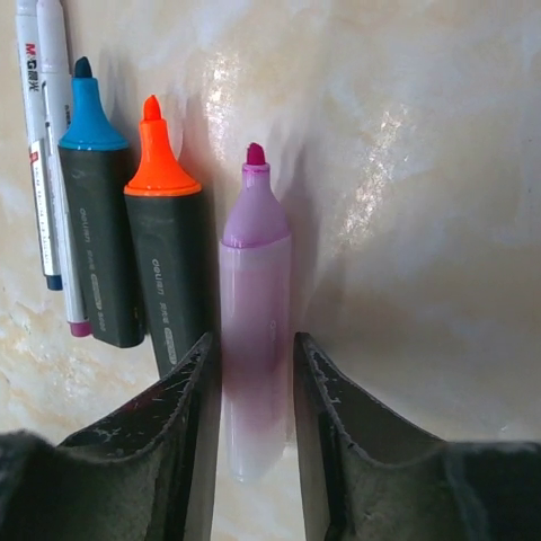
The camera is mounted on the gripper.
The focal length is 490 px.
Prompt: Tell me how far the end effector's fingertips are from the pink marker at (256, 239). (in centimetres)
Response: Measured at the fingertips, my distance to the pink marker at (256, 239) is 3.5 centimeters.

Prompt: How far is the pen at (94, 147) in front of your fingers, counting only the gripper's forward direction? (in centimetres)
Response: The gripper's remaining advance to be level with the pen at (94, 147) is 4.9 centimeters.

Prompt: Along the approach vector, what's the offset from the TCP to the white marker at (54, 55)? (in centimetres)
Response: Along where the gripper points, the separation between its tips and the white marker at (54, 55) is 7.8 centimeters.

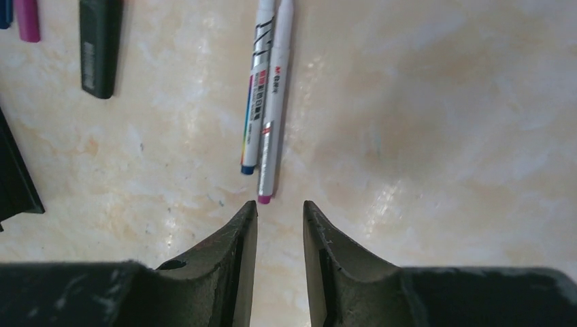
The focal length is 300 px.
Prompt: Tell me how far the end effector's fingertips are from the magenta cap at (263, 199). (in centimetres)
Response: Measured at the fingertips, my distance to the magenta cap at (263, 199) is 5.7 centimeters.

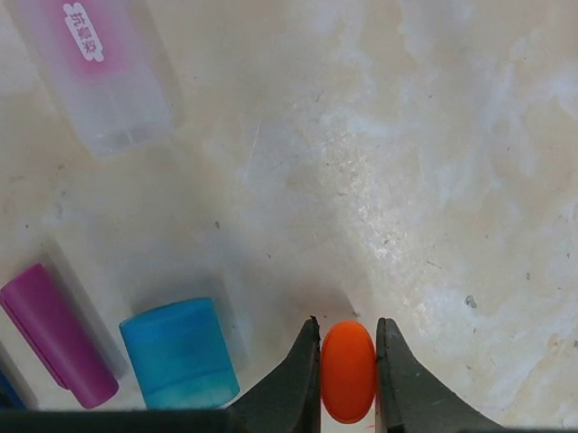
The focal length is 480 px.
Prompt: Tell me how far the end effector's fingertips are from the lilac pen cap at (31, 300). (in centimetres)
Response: Measured at the fingertips, my distance to the lilac pen cap at (31, 300) is 8.8 centimeters.

